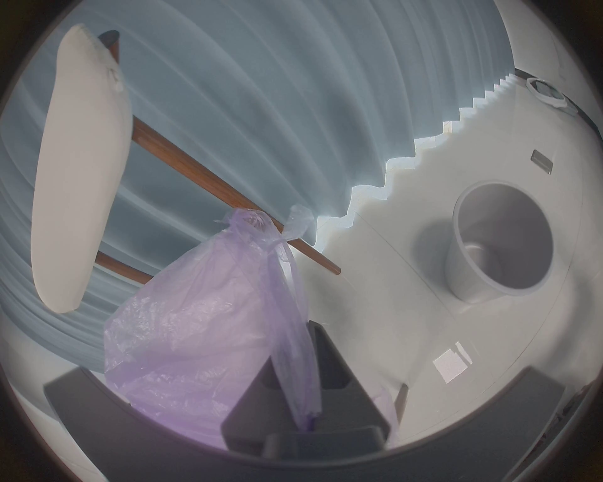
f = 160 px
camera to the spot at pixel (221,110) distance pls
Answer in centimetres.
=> 29.2
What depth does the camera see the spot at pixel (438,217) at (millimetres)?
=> 436
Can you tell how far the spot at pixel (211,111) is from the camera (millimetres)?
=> 274
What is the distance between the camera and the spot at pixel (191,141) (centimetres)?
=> 26.6
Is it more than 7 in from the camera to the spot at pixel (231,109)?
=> Yes
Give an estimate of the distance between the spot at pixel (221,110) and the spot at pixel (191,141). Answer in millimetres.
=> 110
